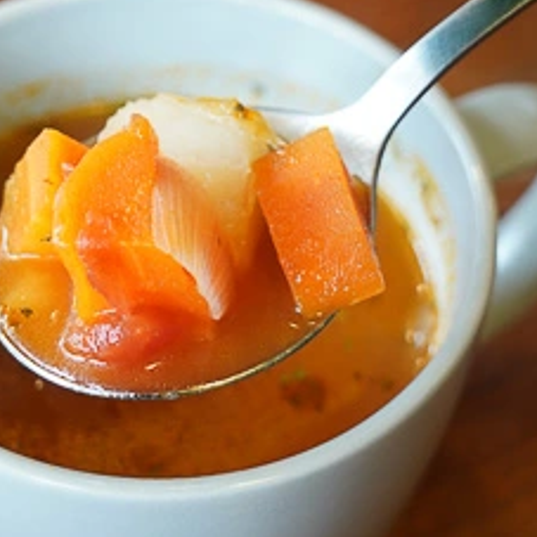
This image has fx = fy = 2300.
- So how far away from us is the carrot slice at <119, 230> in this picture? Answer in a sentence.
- Relative to the camera, the carrot slice at <119, 230> sits at a depth of 33.5 centimeters.
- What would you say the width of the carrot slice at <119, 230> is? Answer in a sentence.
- Edge to edge, the carrot slice at <119, 230> spans 1.5 centimeters.
